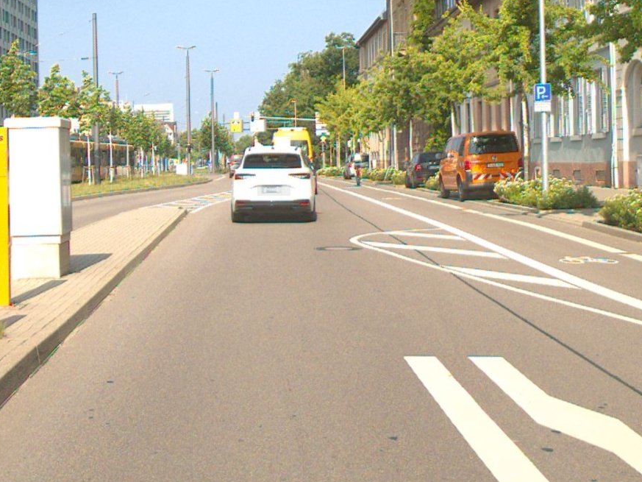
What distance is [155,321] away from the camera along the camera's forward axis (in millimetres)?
11243

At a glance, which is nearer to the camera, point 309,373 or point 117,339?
point 309,373

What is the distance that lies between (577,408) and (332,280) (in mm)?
7266

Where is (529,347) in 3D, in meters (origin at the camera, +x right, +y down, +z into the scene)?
(1.71, 0.83, 9.94)

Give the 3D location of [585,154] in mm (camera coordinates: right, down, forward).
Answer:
(8961, -2795, 40560)

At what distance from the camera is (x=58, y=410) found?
7371 millimetres

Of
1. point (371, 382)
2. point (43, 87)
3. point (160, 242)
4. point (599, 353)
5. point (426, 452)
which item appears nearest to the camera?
point (426, 452)

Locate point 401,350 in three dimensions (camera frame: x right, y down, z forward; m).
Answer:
(0.65, 0.84, 9.74)

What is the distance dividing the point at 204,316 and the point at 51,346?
2789 millimetres

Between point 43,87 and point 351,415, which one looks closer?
point 351,415

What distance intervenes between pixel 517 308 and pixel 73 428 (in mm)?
6481

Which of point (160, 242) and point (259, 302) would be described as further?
point (160, 242)

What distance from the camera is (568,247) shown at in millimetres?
19321

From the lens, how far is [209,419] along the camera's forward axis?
718cm

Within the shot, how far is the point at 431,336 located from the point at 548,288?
410 centimetres

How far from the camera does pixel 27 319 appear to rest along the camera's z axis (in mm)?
10458

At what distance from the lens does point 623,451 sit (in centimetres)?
658

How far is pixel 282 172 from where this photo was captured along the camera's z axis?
967 inches

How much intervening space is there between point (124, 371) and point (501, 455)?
3.21 m

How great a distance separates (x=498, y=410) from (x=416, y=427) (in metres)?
0.71

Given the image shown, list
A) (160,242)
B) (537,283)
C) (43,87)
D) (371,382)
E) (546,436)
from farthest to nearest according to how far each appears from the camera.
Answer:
(43,87) → (160,242) → (537,283) → (371,382) → (546,436)

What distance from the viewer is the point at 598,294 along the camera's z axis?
533 inches

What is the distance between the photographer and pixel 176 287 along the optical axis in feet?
46.3
